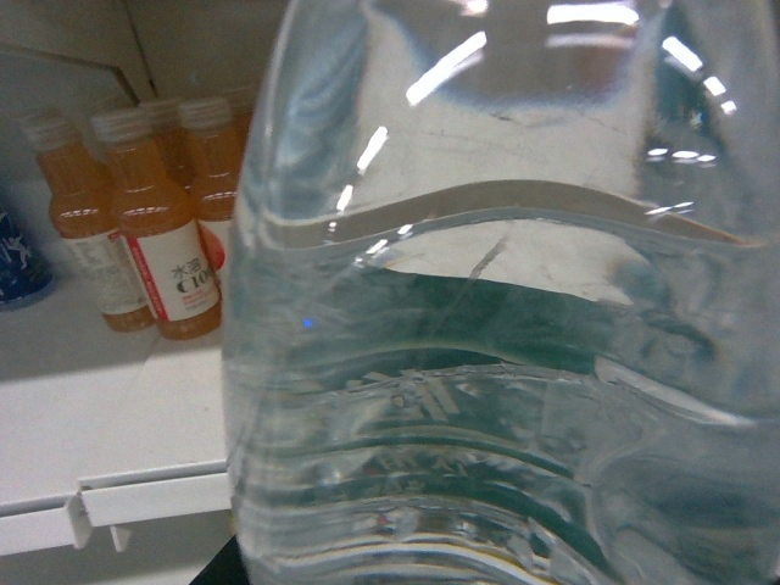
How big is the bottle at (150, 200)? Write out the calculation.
Physical size ~ 19.6 cm
Edge pixels: (120, 110), (195, 335)
Apparent size = sqrt((195 - 120)**2 + (335 - 110)**2) = 237 px
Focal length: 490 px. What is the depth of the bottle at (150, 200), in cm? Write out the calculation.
Depth = focal length * physical size / apparent size = 490 * 19.6 / 237 = 40.5 cm
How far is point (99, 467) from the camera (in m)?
0.323
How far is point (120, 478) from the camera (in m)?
0.317
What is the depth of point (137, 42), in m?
0.475
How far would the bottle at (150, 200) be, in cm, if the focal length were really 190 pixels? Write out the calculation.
Depth = focal length * physical size / apparent size = 190 * 19.6 / 237 = 15.7 cm
